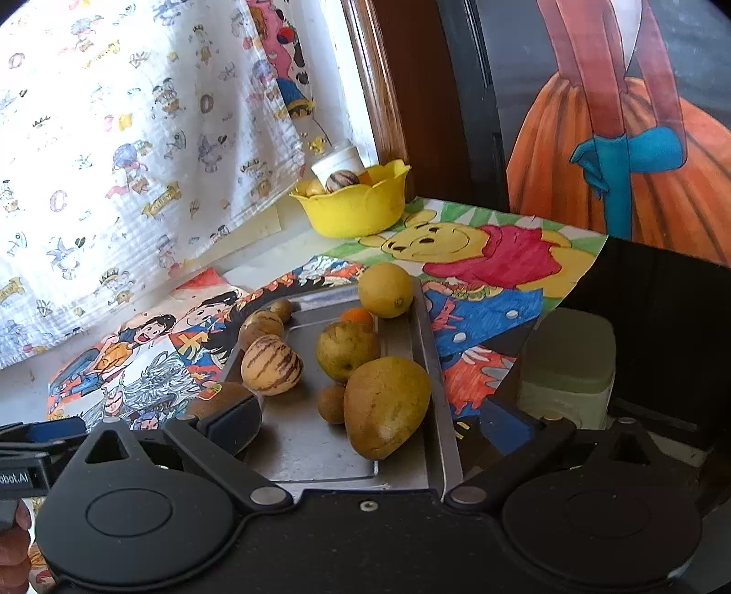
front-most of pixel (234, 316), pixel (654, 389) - pixel (234, 316)
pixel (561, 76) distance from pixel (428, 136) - 32.1 cm
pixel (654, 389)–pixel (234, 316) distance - 98.2 cm
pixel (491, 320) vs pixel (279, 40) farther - pixel (279, 40)
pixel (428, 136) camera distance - 63.7 cm
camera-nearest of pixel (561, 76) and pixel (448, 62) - pixel (561, 76)
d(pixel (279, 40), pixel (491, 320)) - 63.2 cm
